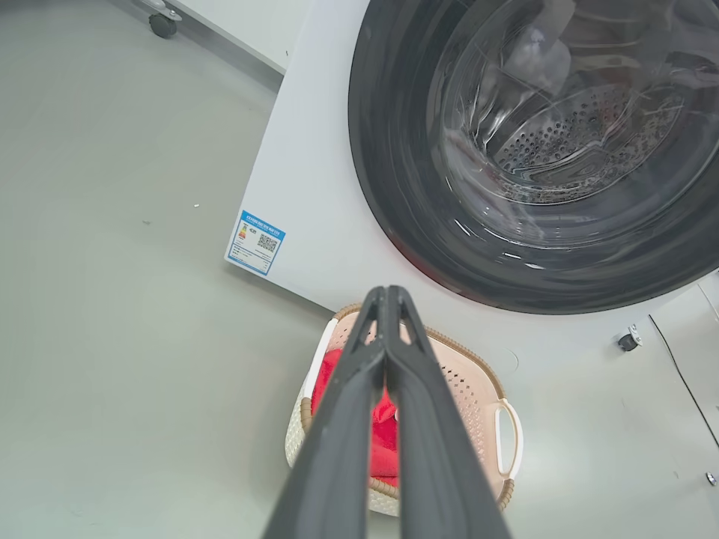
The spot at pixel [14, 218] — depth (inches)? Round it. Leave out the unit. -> 21
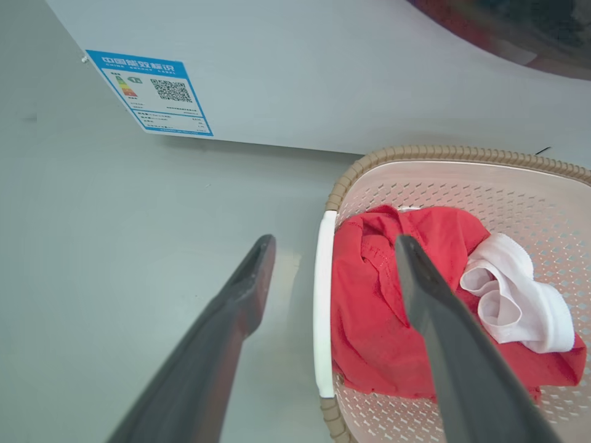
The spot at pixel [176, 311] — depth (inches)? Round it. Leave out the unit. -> 13
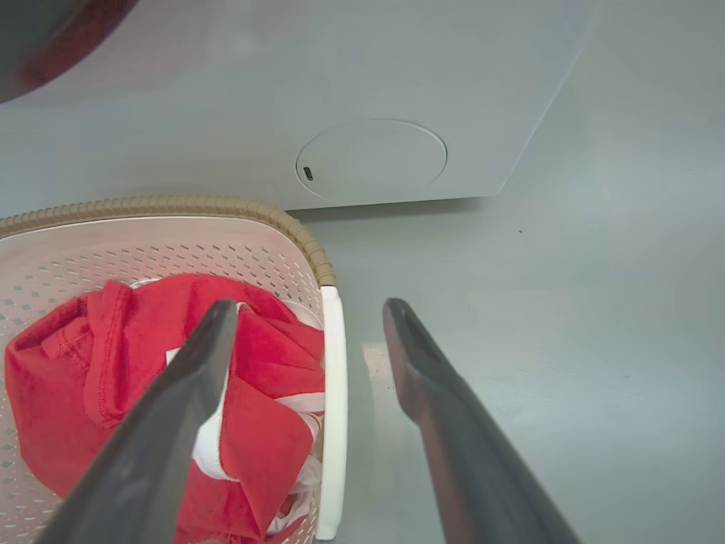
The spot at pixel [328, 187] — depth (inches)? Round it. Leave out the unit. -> 12
